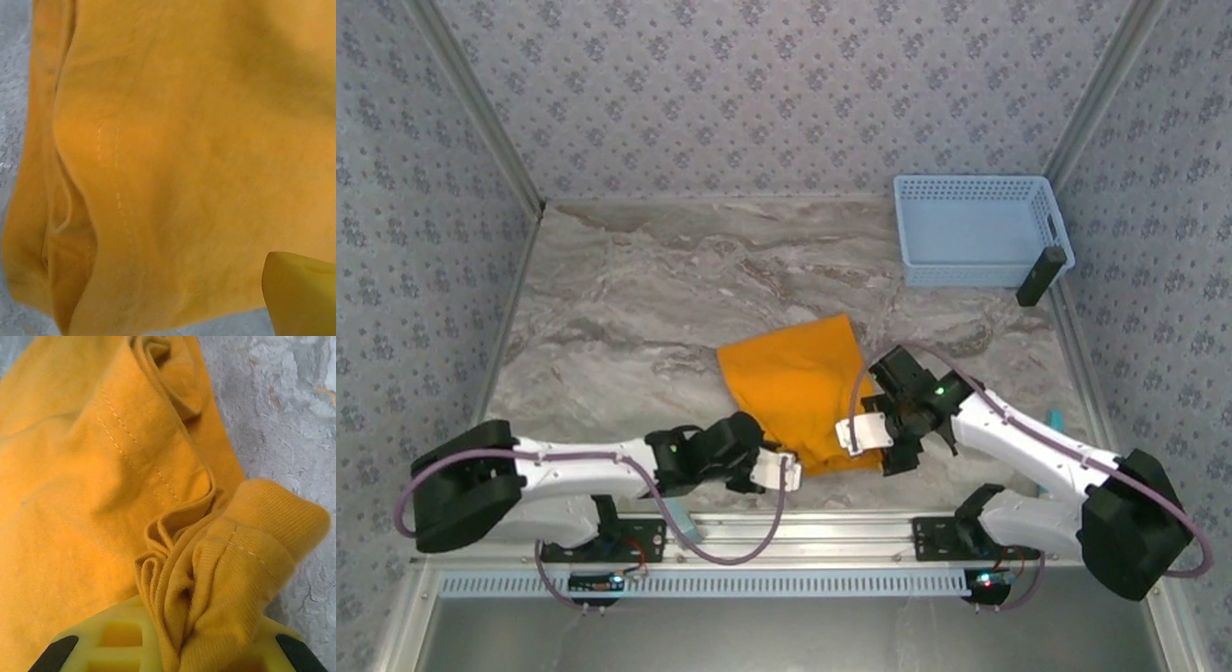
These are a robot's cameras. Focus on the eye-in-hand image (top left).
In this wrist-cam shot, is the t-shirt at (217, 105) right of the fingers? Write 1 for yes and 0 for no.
1
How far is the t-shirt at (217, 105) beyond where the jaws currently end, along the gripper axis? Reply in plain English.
Around 0.052 metres to go.
